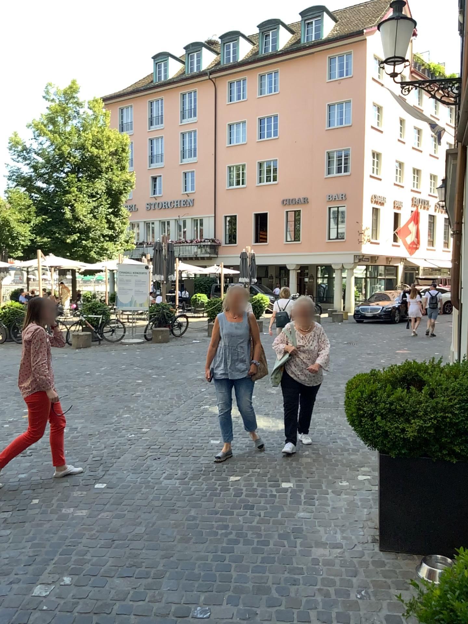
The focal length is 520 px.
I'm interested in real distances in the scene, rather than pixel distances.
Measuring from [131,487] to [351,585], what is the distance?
203 cm

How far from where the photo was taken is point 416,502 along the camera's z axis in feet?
10.3

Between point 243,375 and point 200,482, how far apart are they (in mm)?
1075

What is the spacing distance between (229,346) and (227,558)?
2080mm

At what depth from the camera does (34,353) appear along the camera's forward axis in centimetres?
434

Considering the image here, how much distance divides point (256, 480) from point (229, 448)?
0.51m

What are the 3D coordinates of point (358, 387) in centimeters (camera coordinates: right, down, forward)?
(80, 50, 338)

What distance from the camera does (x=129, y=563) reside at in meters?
3.06

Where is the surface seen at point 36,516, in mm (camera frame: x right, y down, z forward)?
(-1409, 1467, 3695)

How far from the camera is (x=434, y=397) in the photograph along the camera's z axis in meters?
3.03

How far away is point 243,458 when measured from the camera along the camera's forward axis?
4.88m

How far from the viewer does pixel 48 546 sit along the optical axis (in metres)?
3.27

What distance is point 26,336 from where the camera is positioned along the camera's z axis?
4316 millimetres

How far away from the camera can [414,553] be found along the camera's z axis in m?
3.09

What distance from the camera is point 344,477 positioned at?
4371mm

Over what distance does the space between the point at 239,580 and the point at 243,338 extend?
90.5 inches

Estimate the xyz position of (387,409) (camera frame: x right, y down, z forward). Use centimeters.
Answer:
(92, 60, 315)
